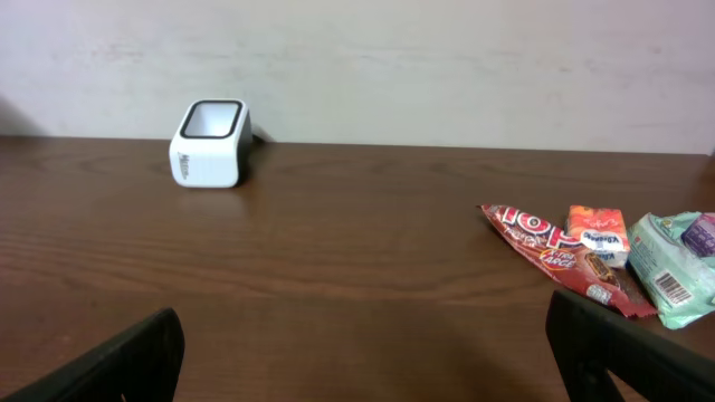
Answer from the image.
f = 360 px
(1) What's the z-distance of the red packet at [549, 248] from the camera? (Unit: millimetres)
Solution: 352 mm.
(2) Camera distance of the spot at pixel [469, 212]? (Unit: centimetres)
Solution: 44.2 cm.
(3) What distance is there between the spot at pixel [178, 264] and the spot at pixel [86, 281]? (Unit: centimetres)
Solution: 7.9 cm.
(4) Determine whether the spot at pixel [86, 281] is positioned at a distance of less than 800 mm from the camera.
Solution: Yes.
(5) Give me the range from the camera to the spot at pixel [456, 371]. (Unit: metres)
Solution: 0.262 m.
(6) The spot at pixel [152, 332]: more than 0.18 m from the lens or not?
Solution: No.
